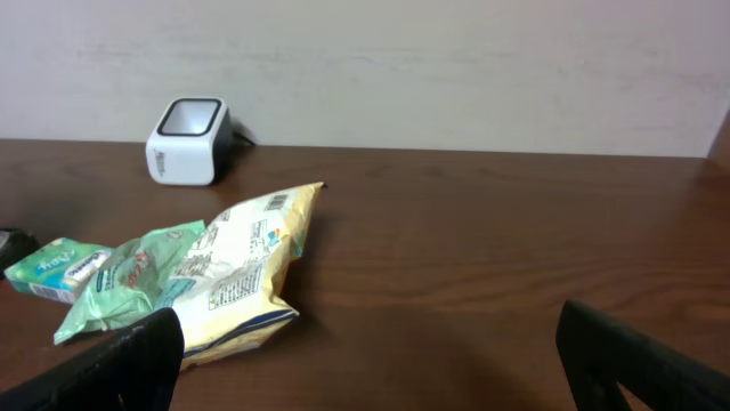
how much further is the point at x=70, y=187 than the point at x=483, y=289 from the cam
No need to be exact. 15 cm
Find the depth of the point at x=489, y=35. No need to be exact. 52 cm
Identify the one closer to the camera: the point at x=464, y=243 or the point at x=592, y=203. The point at x=464, y=243
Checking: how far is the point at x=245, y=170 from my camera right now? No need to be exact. 54 cm
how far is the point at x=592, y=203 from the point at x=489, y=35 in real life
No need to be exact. 27 cm
